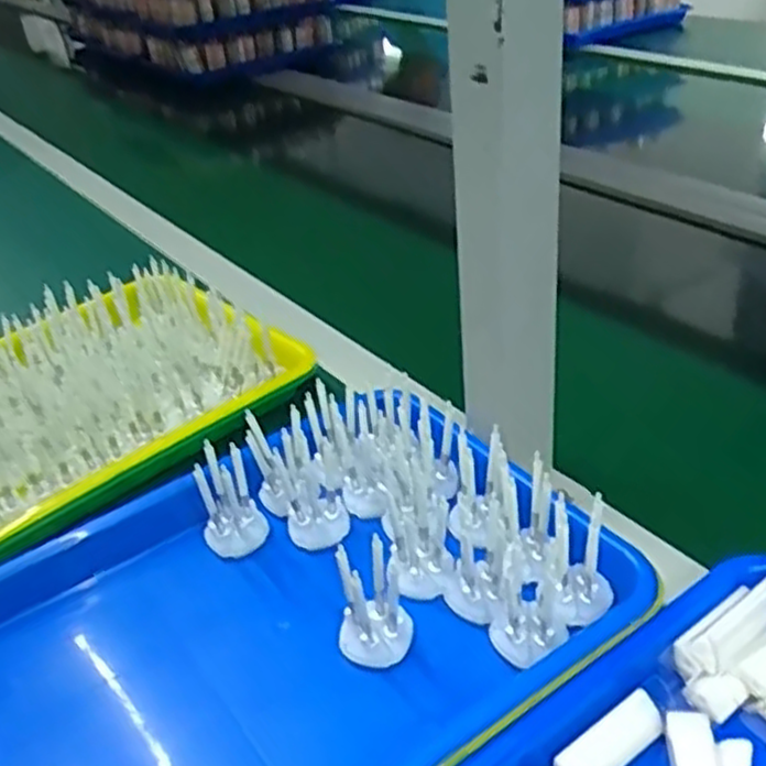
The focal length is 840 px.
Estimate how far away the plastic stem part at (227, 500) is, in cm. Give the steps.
Edge pixels: (205, 441), (250, 554)
Actual size ~ 7.1 cm
Size in the image = sqrt((250 - 205)**2 + (554 - 441)**2) = 122 px
Depth = focal length * actual size / size in the image = 840 * 7.1 / 122 = 48.9 cm
